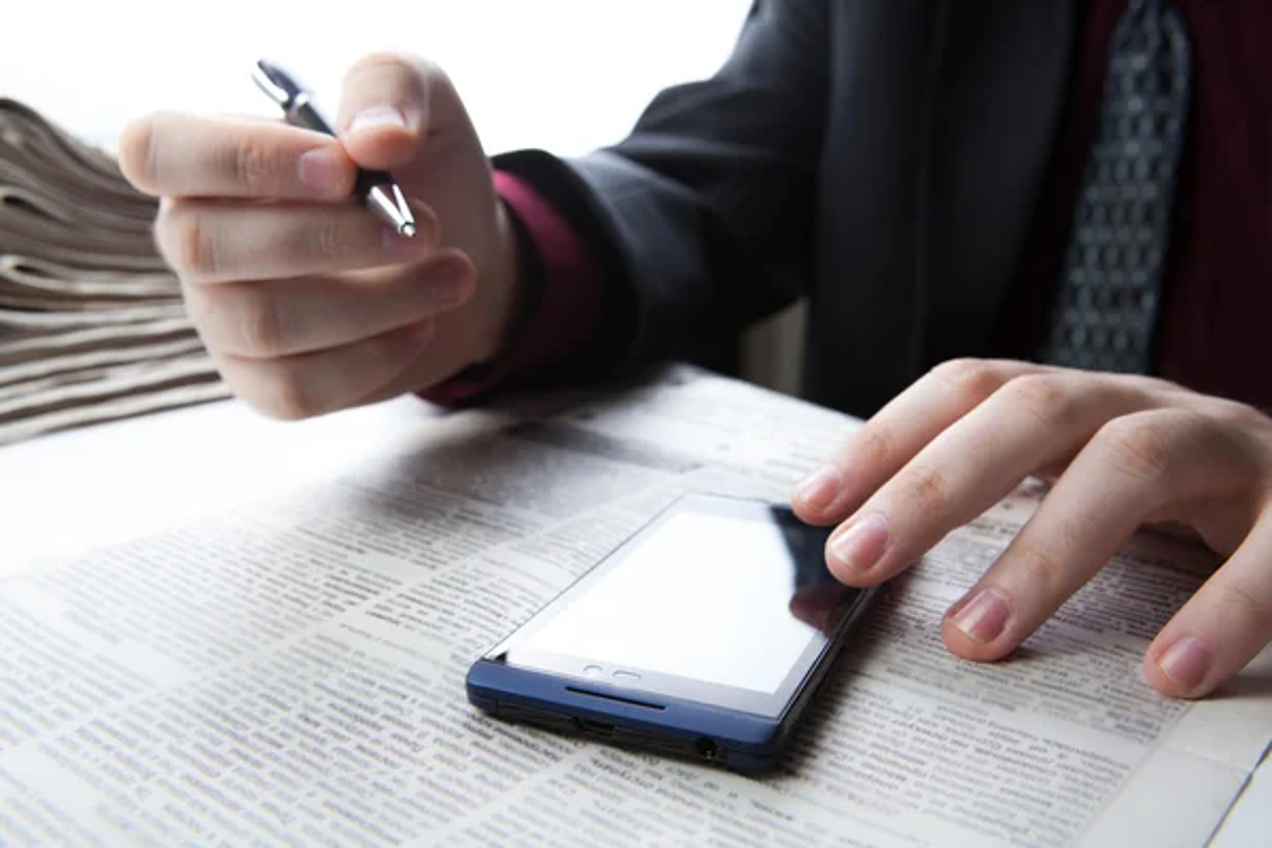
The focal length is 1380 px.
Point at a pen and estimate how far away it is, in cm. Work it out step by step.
Location: (310, 119)
Opposite edges: (257, 62), (414, 234)
Apparent size = √((414 − 257)² + (234 − 62)²) = 233 px
True size ≈ 6.5 cm
Distance from the camera = focal length × true size / apparent size = 1380 × 6.5 / 233 = 38.5 cm
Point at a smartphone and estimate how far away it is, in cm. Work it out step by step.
Location: (683, 639)
Opposite edges: (471, 702), (870, 592)
Apparent size = √((870 − 471)² + (702 − 592)²) = 414 px
True size ≈ 9.3 cm
Distance from the camera = focal length × true size / apparent size = 1380 × 9.3 / 414 = 31.0 cm
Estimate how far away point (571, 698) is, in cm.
29.0
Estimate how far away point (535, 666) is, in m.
0.299
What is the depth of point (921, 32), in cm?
58.4
